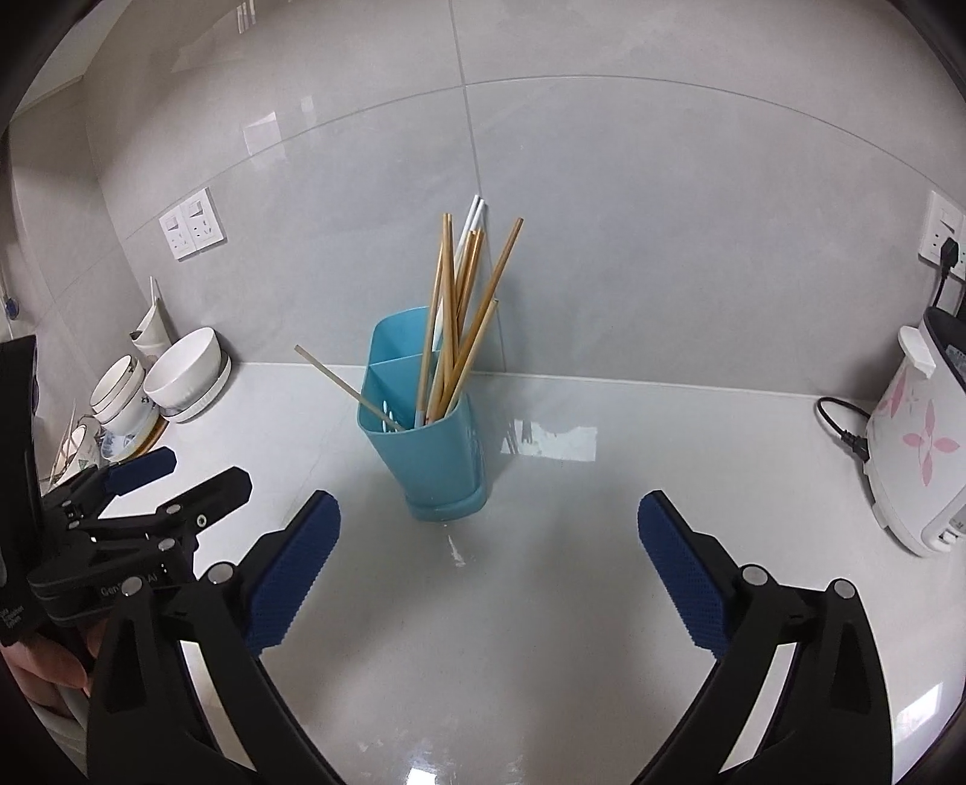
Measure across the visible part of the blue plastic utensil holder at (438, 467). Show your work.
Real span ≈ 19.2 cm
Edge pixels: (375, 328), (462, 516)
Span in pixels = √((462 − 375)² + (516 − 328)²) = 207 px
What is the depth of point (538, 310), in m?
0.381
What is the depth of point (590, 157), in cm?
25.8
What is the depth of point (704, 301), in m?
0.321
